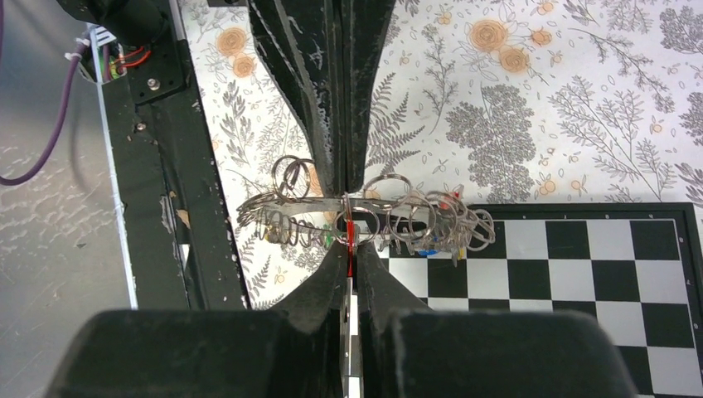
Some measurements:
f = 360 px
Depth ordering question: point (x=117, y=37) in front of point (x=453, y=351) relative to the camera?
no
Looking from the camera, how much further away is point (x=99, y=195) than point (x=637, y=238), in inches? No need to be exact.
4 inches
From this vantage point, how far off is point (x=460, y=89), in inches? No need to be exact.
15 inches
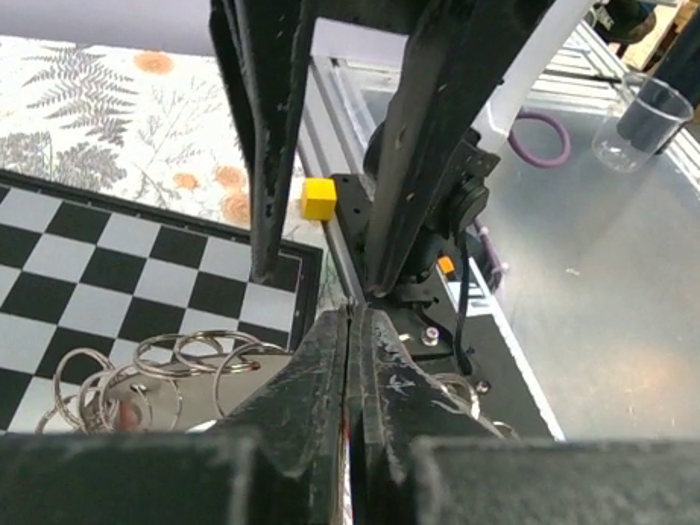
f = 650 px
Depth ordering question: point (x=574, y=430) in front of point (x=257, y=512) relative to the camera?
no
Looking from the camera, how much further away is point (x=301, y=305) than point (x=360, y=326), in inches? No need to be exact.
14 inches
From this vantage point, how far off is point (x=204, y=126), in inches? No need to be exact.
24 inches
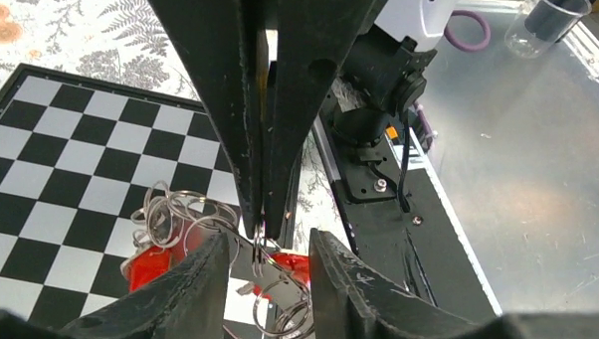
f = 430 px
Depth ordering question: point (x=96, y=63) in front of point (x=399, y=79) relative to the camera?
no
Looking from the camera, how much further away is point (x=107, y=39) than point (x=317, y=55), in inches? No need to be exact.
17 inches
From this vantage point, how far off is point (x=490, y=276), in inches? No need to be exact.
18 inches
